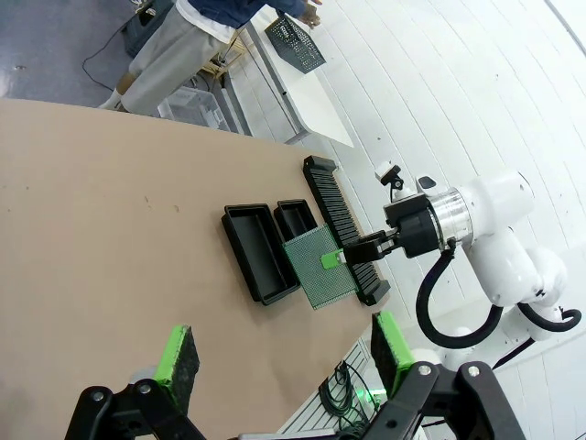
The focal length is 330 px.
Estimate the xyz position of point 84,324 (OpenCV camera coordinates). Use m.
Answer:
(-0.237, 0.113, 0.314)

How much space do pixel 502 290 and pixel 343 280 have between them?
0.826 feet

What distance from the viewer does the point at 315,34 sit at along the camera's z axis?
6.994 ft

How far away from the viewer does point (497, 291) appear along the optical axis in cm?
42.7

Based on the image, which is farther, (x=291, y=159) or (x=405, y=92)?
(x=405, y=92)

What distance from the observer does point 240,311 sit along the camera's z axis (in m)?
0.534

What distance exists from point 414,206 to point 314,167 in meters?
0.555

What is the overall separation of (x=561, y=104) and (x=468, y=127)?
0.643 meters

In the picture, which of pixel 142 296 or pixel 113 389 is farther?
pixel 142 296

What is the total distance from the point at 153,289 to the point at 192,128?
0.354 meters

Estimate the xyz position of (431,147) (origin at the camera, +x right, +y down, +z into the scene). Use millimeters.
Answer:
(837, -466, 1840)

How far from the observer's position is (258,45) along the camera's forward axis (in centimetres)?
125.2

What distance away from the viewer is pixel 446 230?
0.443m

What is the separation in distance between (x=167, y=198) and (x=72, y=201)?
0.166 metres

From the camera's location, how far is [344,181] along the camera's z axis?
2145 mm

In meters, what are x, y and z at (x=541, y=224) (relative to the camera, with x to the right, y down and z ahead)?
(1.428, -0.004, 1.524)

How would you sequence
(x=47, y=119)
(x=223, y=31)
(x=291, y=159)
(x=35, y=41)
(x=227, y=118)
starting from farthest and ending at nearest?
1. (x=227, y=118)
2. (x=35, y=41)
3. (x=223, y=31)
4. (x=291, y=159)
5. (x=47, y=119)

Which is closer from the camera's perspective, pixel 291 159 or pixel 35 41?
pixel 291 159

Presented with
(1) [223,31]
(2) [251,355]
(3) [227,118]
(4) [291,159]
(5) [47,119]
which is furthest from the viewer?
(3) [227,118]

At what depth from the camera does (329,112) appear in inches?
61.27

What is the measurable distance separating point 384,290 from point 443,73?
1491 mm

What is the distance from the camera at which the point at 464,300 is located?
1.832 meters

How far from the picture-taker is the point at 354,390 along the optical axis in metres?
0.953
